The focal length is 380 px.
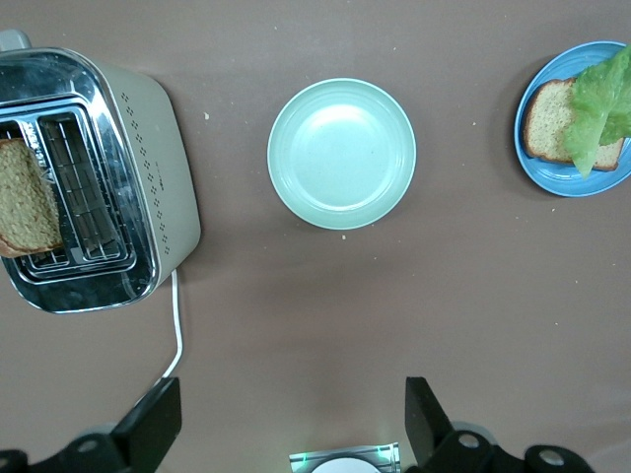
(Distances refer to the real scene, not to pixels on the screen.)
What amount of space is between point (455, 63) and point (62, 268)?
525 millimetres

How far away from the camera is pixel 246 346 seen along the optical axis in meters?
0.61

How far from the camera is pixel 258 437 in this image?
664 mm

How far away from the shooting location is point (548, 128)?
50.9cm

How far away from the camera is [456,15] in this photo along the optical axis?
0.49 metres

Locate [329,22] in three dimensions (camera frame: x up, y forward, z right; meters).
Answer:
(0.279, 0.485, 0.014)

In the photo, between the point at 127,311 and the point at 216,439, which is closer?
the point at 127,311

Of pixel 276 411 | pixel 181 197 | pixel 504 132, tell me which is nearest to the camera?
pixel 181 197

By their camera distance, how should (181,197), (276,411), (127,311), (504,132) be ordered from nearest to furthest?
1. (181,197)
2. (504,132)
3. (127,311)
4. (276,411)

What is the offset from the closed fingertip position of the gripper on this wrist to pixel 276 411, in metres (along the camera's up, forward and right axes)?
(-0.229, 0.485, -0.062)

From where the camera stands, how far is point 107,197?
360 millimetres

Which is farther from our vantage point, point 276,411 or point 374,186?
point 276,411

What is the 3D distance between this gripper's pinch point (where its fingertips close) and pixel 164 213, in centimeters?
30.8

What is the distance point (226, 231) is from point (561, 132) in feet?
1.58

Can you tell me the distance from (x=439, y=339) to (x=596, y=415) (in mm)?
332

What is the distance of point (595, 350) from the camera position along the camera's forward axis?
0.63 metres

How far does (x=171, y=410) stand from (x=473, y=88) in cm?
52.8

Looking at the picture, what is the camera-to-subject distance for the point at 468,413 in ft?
2.16

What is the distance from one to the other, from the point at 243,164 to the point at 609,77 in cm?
48.7

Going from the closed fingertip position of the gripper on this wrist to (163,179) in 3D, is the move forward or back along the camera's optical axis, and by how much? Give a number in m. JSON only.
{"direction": "forward", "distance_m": 0.258}

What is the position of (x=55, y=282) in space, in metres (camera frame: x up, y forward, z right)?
(-0.042, 0.383, -0.266)

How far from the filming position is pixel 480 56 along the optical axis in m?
0.50

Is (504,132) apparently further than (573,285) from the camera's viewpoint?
No

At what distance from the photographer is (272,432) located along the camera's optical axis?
662 millimetres

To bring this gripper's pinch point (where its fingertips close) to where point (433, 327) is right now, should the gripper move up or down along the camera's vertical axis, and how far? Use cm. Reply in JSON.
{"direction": "down", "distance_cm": 7.7}

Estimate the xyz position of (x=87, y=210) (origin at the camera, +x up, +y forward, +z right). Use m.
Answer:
(0.031, 0.383, -0.234)

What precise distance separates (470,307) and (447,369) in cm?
11.5
